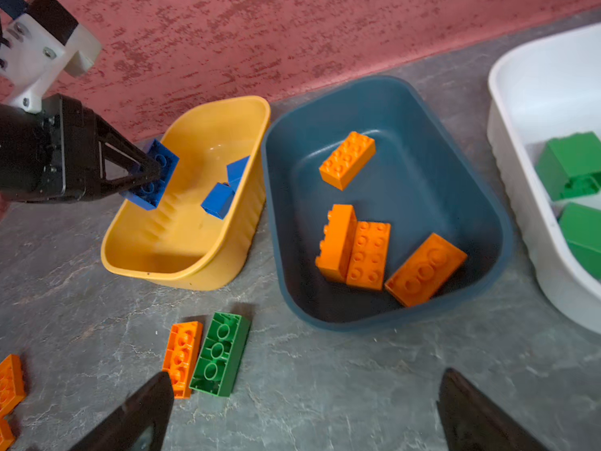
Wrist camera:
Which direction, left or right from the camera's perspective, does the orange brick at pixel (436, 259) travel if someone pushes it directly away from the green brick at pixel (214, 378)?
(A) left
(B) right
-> (B) right
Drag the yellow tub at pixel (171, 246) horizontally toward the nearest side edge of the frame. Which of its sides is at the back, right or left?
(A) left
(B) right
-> (B) right
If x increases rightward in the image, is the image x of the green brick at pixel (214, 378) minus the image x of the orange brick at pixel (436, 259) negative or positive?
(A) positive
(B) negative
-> (B) negative
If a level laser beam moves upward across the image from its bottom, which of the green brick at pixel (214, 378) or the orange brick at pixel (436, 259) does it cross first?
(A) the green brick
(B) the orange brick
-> (A) the green brick
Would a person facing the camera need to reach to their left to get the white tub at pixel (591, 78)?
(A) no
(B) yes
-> (B) yes
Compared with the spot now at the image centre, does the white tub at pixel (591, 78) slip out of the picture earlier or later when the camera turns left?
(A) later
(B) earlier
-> (B) earlier
